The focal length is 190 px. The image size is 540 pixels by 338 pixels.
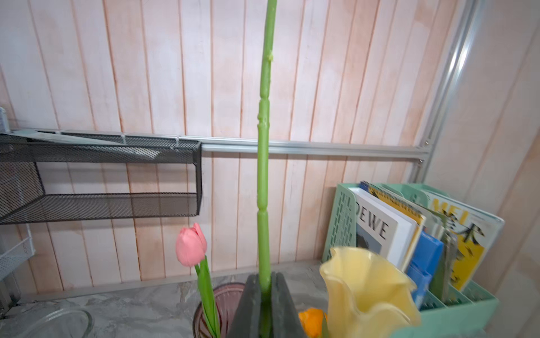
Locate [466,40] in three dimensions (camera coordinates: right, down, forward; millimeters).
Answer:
(571, -350, 536)

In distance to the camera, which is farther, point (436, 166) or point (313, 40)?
point (436, 166)

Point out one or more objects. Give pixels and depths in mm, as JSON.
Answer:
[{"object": "rose", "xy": [262, 176], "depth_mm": 95}, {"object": "purple vase", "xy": [227, 298], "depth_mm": 282}]

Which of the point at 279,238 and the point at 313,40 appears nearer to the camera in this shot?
the point at 313,40

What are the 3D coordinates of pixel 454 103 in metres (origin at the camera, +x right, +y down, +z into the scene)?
(0.581, -0.201, 0.580)

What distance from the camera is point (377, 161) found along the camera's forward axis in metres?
0.640

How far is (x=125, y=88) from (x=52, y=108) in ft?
0.488

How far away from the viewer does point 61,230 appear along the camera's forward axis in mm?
471

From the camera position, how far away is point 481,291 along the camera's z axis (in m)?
0.485

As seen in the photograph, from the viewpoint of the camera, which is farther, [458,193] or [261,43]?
[458,193]

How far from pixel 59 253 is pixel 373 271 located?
0.743m

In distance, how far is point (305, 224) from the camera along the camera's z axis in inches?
25.39

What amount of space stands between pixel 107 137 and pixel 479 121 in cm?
94.4

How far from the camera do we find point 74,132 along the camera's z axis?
389mm

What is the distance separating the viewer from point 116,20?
15.01 inches

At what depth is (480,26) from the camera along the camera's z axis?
1.721 ft

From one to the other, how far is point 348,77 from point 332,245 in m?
0.464

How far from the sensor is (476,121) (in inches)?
21.11
